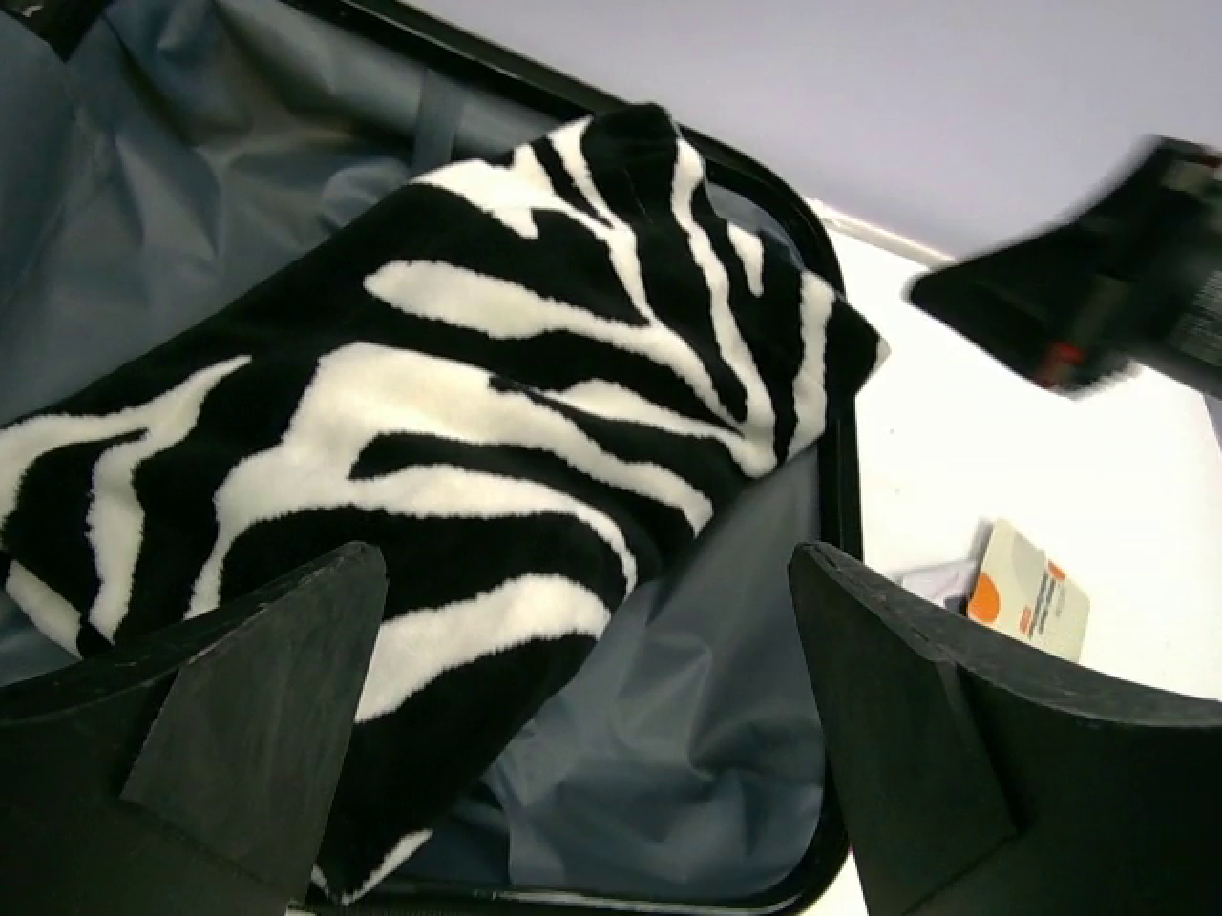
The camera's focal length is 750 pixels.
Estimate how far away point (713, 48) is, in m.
0.544
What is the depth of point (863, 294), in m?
0.642
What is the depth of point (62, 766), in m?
0.063
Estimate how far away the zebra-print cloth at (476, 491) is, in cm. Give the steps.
True span ≈ 23.0 cm
Opposite edges: (263, 283), (607, 619)
Span in pixels = √((607 − 263)² + (619 − 283)²) = 481 px
Depth = focal length × true span / span in pixels = 750 × 23.0 / 481 = 35.9 cm
